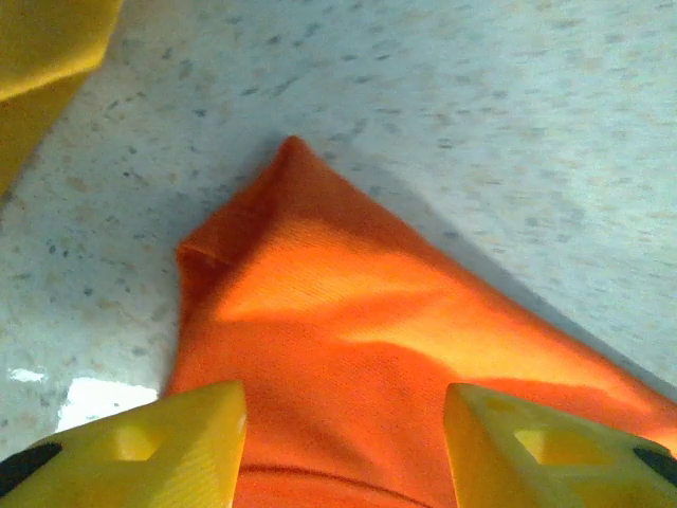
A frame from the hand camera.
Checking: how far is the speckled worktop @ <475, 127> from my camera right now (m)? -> 0.136 meters
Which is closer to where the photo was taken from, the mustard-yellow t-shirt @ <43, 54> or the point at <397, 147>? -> The mustard-yellow t-shirt @ <43, 54>
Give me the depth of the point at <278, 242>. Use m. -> 0.108 meters
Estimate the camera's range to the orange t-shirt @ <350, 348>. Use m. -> 0.137 meters
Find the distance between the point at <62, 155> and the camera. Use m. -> 0.091 meters
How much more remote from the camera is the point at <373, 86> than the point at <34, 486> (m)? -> 0.063 meters
